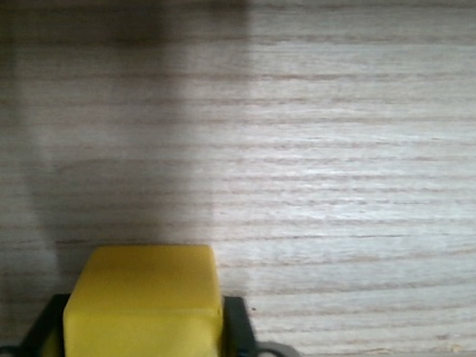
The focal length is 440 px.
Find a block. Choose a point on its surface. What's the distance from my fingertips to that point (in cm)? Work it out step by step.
Where the fingertips would meet: at (150, 320), depth ≈ 16.4 cm
Block: at (142, 339), depth ≈ 13.1 cm
Forward = object depth − fingertip depth = 13.1 − 16.4 = -3.3 cm
Right of the fingertips ≈ 0.0 cm
Down from the fingertips ≈ -0.6 cm
Distance = √(forward² + right² + down²) = √((-3.3)² + 0.0² + (-0.6)²) = 3.4 cm
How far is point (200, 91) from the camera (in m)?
0.16
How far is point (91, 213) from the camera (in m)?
0.17
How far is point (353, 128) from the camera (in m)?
0.17
